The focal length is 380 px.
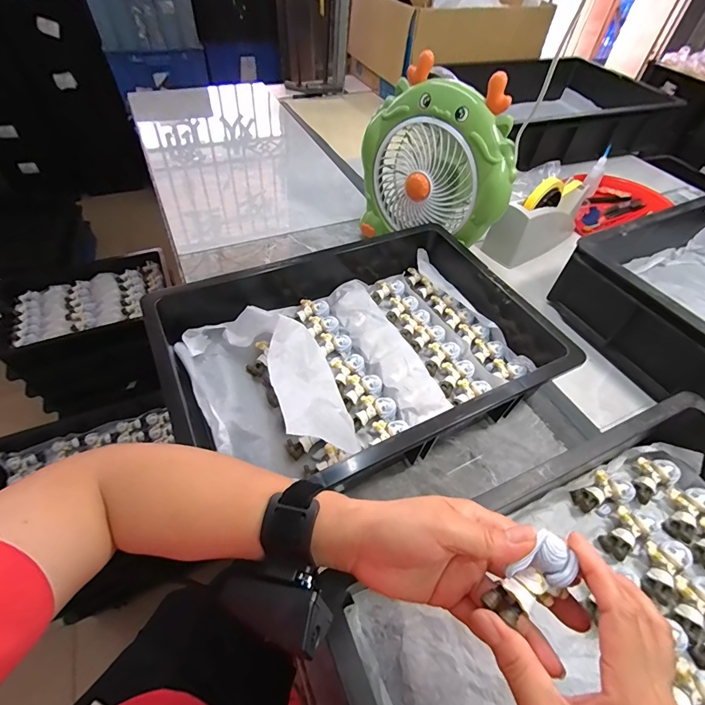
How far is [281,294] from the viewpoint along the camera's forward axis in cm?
56.4

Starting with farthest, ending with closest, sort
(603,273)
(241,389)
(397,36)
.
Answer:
(397,36) > (603,273) > (241,389)

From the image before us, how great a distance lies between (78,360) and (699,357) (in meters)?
1.424

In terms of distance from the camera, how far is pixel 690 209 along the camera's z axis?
597 mm

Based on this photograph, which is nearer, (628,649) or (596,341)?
(628,649)

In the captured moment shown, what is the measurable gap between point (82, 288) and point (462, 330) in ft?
4.797

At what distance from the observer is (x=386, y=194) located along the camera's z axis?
2.028 feet

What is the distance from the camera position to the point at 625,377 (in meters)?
0.535

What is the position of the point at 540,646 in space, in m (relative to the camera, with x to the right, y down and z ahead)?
(0.109, 0.171, 0.220)

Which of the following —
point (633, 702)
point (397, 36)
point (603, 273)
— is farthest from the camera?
point (397, 36)

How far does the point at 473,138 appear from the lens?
486 mm

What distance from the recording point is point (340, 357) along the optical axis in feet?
1.645

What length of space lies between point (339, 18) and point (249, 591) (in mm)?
1280

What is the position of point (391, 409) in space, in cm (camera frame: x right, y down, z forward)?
(4.6, 6.6, 43.6)

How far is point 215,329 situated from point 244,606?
1.110 ft

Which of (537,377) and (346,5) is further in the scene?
(346,5)

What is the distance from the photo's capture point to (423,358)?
51.6cm

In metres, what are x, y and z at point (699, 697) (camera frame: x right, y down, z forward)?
(0.279, 0.278, 0.304)

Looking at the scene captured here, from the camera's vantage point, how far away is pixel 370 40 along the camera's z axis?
1109mm

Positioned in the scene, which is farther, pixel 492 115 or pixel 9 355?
pixel 9 355

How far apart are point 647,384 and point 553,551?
409 millimetres

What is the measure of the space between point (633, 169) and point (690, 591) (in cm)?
91.6

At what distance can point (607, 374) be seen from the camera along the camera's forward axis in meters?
0.539
